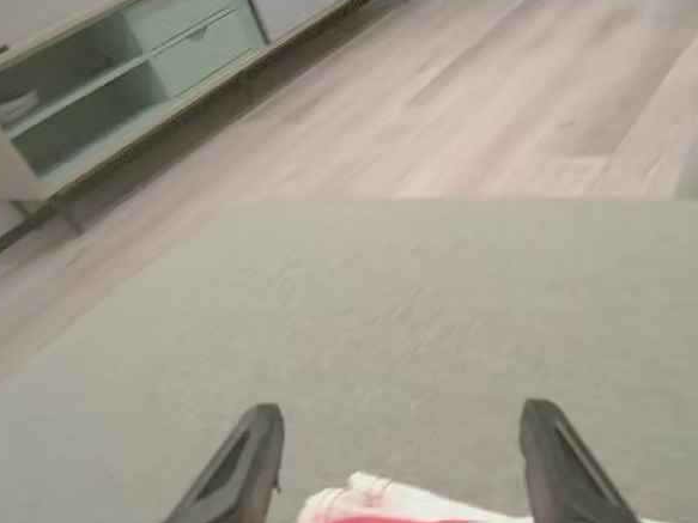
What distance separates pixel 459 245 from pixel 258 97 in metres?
2.282

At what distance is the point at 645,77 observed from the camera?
141.9cm

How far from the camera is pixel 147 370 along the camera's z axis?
15.67 inches

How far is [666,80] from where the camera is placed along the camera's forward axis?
1368 mm

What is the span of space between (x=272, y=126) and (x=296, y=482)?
1980 mm

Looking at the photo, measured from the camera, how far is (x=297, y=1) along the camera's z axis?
2517mm

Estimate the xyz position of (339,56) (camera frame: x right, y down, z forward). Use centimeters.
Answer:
(-3.3, -81.9, 260.0)

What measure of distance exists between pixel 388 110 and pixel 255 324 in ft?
5.164

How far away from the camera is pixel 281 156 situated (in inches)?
73.94

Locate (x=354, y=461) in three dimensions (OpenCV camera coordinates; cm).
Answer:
(0.2, 8.9, 25.4)

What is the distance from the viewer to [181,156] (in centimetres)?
225.1

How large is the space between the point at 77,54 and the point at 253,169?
0.711m

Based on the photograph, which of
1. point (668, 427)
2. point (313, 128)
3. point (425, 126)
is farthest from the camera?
point (313, 128)

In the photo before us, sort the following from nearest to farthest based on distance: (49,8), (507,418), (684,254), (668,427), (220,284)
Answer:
(668,427), (507,418), (684,254), (220,284), (49,8)

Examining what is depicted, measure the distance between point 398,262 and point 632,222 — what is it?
14.4 cm

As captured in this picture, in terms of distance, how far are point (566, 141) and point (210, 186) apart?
106.3cm

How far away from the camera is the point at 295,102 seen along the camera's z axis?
7.521ft

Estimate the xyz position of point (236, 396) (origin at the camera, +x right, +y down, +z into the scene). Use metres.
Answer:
(-0.064, 0.076, 0.330)

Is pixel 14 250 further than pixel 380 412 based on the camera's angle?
Yes

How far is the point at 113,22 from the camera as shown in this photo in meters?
2.062

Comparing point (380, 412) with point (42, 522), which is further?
point (42, 522)

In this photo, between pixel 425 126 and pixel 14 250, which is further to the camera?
pixel 14 250

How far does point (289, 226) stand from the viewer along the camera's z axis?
0.521 metres
